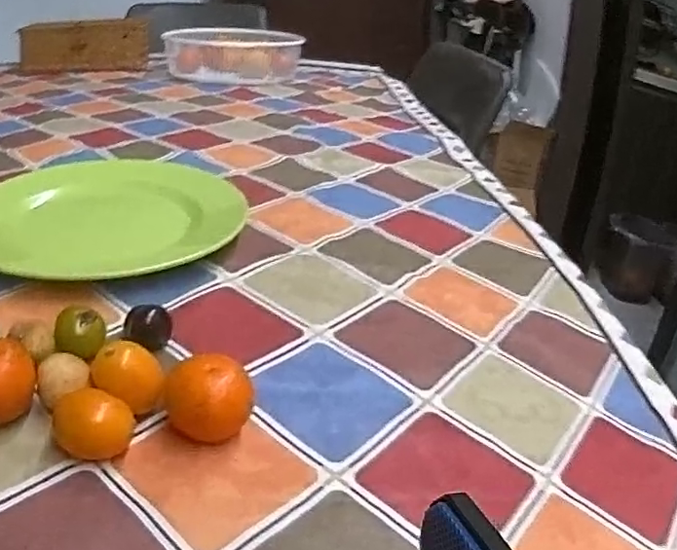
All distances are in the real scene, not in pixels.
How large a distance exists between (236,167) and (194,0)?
1.662m

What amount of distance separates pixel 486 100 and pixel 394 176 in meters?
0.251

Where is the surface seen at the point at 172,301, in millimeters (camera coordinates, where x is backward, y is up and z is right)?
(-351, -16, -99)

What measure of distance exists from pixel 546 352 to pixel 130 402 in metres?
0.251

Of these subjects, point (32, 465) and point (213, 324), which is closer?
point (32, 465)

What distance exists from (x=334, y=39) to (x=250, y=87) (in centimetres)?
170.1

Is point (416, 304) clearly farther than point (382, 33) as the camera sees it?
No

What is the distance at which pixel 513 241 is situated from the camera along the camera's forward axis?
0.504 m

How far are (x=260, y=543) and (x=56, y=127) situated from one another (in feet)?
2.077

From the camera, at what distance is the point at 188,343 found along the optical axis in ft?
1.033

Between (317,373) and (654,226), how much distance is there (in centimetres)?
224.2

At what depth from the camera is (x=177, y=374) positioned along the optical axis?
0.813 feet

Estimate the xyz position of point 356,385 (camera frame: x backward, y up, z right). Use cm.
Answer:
(-30.6, -5.6, 1.0)

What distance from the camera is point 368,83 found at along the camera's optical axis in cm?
109.3

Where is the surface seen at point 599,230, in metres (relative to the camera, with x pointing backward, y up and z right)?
(-2.104, 0.175, 0.991)

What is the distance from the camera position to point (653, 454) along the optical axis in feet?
0.950

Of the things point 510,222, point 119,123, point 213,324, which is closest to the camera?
point 213,324

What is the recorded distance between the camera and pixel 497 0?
2.083 meters

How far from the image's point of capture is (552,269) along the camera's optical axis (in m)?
0.461

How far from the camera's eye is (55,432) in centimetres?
22.3

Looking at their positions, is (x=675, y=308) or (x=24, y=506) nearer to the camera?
(x=24, y=506)

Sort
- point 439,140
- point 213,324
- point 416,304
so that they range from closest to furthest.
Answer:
1. point 213,324
2. point 416,304
3. point 439,140

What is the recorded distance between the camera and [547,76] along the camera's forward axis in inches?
79.38
